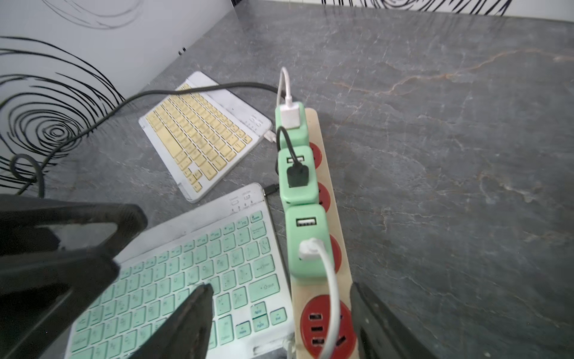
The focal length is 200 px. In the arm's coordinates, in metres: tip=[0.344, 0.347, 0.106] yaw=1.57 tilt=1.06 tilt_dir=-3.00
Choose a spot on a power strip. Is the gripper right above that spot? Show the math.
Power strip: at (308, 304)
Going straight down, the gripper lands at: (302, 302)
Error right in the image ~ 0.004 m
Error up in the image ~ -0.002 m
Image right, in the arm's axes = (cos(yaw), sin(yaw)) = (cos(1.57), sin(1.57)) = (0.001, 1.000)
Image up, in the arm's axes = (-sin(yaw), cos(yaw)) = (-1.000, 0.001)
Move = error right * image right + error up * image up = 0.004 * (0.001, 1.000) + (-0.002) * (-1.000, 0.001) = (0.002, 0.004) m
Goal = tip + move = (0.344, 0.347) + (0.002, 0.004) = (0.346, 0.351) m
Length of the move = sqrt(0.002**2 + 0.004**2) = 0.004 m
Lined up (within 0.02 m)? 0.004 < 0.02, so yes
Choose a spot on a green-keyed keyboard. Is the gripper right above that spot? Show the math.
Green-keyed keyboard: at (228, 256)
Going straight down, the gripper lands at: (302, 302)
Error right in the image ~ -0.081 m
Error up in the image ~ 0.041 m
Image right, in the arm's axes = (cos(yaw), sin(yaw)) = (cos(1.57), sin(1.57)) = (0.001, 1.000)
Image up, in the arm's axes = (-sin(yaw), cos(yaw)) = (-1.000, 0.001)
Move = error right * image right + error up * image up = -0.081 * (0.001, 1.000) + 0.041 * (-1.000, 0.001) = (-0.041, -0.081) m
Goal = tip + move = (0.344, 0.347) + (-0.041, -0.081) = (0.303, 0.266) m
Length of the move = sqrt((-0.041)**2 + (-0.081)**2) = 0.091 m
Lined up (within 0.02 m)? 0.091 >= 0.02, so no
